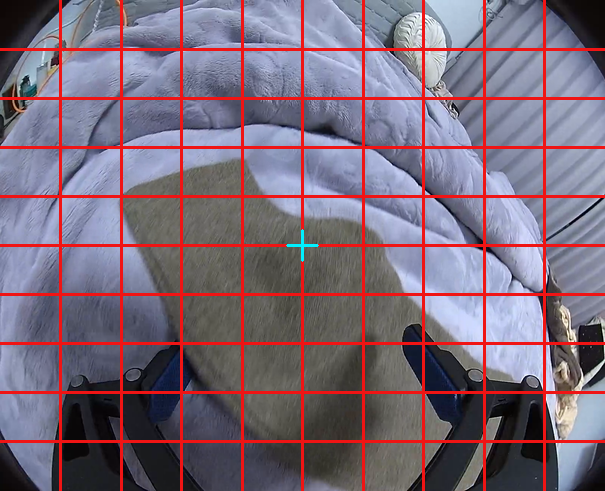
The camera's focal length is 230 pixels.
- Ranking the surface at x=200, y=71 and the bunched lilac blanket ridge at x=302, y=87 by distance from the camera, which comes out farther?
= bunched lilac blanket ridge at x=302, y=87
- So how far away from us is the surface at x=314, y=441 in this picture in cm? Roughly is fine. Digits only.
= 8
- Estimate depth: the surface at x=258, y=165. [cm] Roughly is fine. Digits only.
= 13
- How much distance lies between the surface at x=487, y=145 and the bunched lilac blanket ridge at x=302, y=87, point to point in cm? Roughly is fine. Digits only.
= 182
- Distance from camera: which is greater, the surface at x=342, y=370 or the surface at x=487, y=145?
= surface at x=487, y=145
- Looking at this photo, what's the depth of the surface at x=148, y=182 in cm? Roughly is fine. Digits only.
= 9
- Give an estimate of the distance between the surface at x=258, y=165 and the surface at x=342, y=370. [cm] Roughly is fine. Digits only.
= 12
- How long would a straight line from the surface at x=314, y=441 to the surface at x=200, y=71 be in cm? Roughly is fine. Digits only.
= 21
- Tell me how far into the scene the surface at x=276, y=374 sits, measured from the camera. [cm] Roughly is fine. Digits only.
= 9
